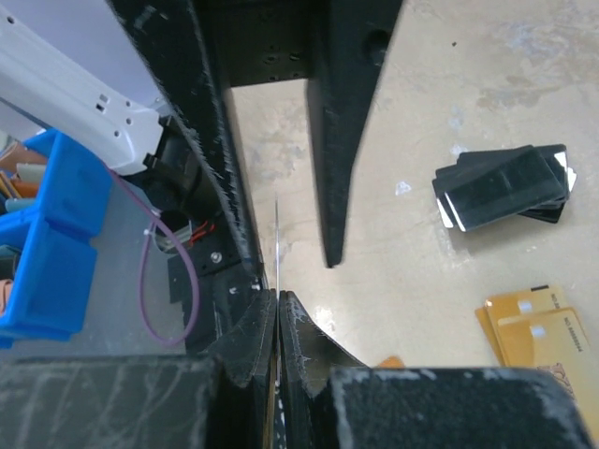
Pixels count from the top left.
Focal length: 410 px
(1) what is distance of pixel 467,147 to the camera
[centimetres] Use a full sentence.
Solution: Pixel 467,147 sits 43.0 centimetres from the camera.
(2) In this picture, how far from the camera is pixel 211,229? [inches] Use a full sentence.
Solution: The camera is separated from pixel 211,229 by 20.7 inches.
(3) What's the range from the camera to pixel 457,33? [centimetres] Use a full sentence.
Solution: From the viewpoint of this photo, pixel 457,33 is 49.3 centimetres away.
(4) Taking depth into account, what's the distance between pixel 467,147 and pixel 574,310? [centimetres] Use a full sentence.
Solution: The estimated distance from pixel 574,310 to pixel 467,147 is 19.2 centimetres.
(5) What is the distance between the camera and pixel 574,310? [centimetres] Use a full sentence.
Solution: The depth of pixel 574,310 is 30.7 centimetres.
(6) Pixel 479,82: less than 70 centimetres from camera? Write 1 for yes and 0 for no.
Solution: 1
